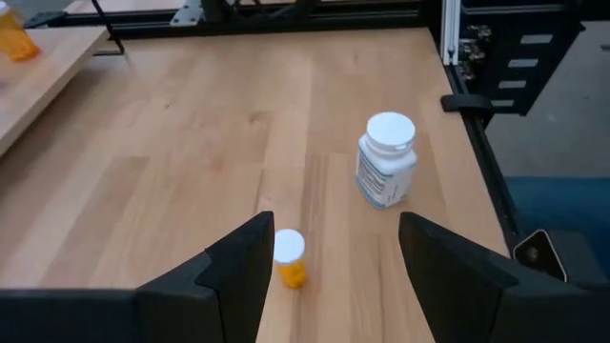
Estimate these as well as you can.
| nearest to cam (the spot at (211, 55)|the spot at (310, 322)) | spot at (310, 322) |
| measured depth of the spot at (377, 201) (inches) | 11.4 |
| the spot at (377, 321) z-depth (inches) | 9.4 |
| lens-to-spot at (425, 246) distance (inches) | 3.4 |
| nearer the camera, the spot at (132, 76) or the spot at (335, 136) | spot at (335, 136) |
